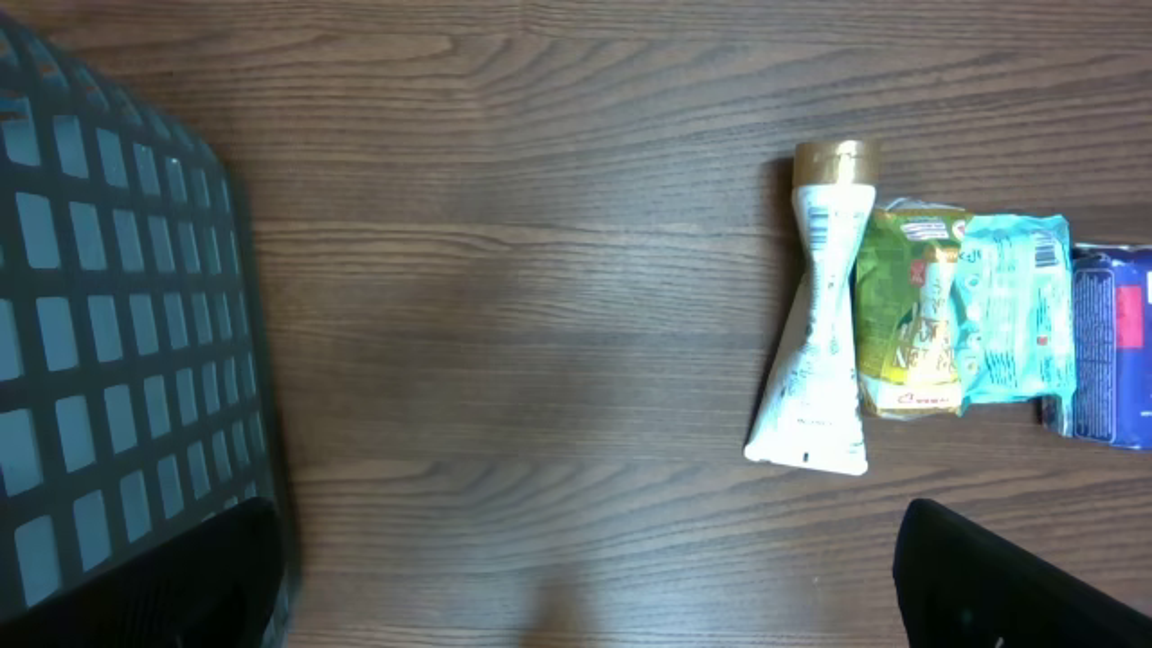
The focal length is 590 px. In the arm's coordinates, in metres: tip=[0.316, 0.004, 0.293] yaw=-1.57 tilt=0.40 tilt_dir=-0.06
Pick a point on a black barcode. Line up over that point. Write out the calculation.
Black barcode: pixel (1046, 243)
Spot straight below the gripper: (566, 351)
Gap right in the picture ≈ 0.307 m
Gap up in the picture ≈ 0.074 m
Picture right, in the arm's axes = (cos(yaw), sin(yaw)) = (cos(-1.57), sin(-1.57)) = (0.001, -1.000)
Picture up, in the arm's axes = (-sin(yaw), cos(yaw)) = (1.000, 0.001)
Move = gap right * picture right + gap up * picture up = 0.307 * (0.001, -1.000) + 0.074 * (1.000, 0.001) = (0.074, -0.307) m
Goal = tip + move = (0.316, 0.004) + (0.074, -0.307) = (0.390, -0.303) m
Distance to move = sqrt(0.074^2 + (-0.307)^2) = 0.316 m
Lined up before the move (within 0.02 m)? 0.316 >= 0.02, so no
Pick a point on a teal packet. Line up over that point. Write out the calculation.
Teal packet: pixel (1014, 267)
Spot straight below the gripper: (566, 351)
Gap right in the picture ≈ 0.287 m
Gap up in the picture ≈ 0.059 m
Picture right, in the arm's axes = (cos(yaw), sin(yaw)) = (cos(-1.57), sin(-1.57)) = (0.001, -1.000)
Picture up, in the arm's axes = (-sin(yaw), cos(yaw)) = (1.000, 0.001)
Move = gap right * picture right + gap up * picture up = 0.287 * (0.001, -1.000) + 0.059 * (1.000, 0.001) = (0.059, -0.287) m
Goal = tip + move = (0.316, 0.004) + (0.059, -0.287) = (0.375, -0.283) m
Distance to move = sqrt(0.059^2 + (-0.287)^2) = 0.293 m
Lined up before the move (within 0.02 m)? 0.293 >= 0.02, so no
